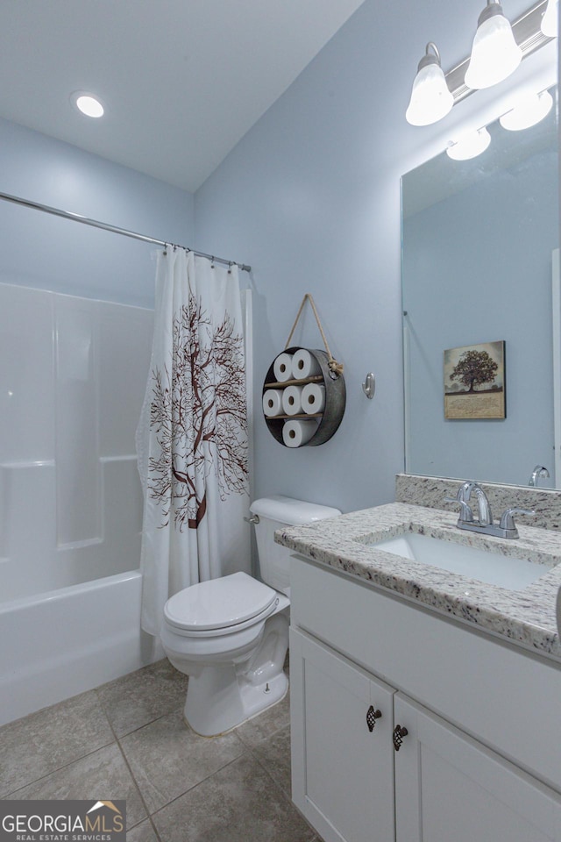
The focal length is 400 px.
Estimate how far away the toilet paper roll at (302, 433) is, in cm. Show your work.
Endpoints: (282, 429), (316, 429)
Physical size ≈ 14.7 cm
Size in pixels = 316 - 282 = 34 px
Depth = focal length × physical size / size in pixels = 400 × 14.7 / 34 = 172.9 cm
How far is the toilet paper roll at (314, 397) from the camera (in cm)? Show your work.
Endpoints: (313, 382), (313, 416)
Physical size ≈ 13.6 cm
Size in pixels = 416 - 382 = 34 px
Depth = focal length × physical size / size in pixels = 400 × 13.6 / 34 = 160.0 cm
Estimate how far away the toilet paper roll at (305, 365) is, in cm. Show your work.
Endpoints: (305, 349), (305, 380)
Physical size ≈ 13.3 cm
Size in pixels = 380 - 349 = 31 px
Depth = focal length × physical size / size in pixels = 400 × 13.3 / 31 = 171.6 cm
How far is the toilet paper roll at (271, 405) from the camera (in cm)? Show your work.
Endpoints: (273, 388), (273, 418)
Physical size ≈ 13.5 cm
Size in pixels = 418 - 388 = 30 px
Depth = focal length × physical size / size in pixels = 400 × 13.5 / 30 = 180.0 cm
